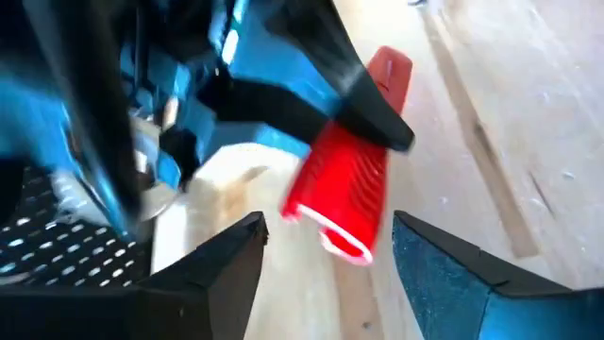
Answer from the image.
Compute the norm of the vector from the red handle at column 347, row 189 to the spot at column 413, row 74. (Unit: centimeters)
13.3 centimeters.

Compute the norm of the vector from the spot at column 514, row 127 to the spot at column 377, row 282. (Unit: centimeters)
11.0 centimeters.

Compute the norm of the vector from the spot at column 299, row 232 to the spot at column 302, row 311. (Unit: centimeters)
5.7 centimeters.

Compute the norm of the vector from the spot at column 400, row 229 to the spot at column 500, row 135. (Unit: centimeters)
9.5 centimeters.

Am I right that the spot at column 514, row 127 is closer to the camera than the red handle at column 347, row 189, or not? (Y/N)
N.

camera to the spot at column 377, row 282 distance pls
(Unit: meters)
0.181 meters.

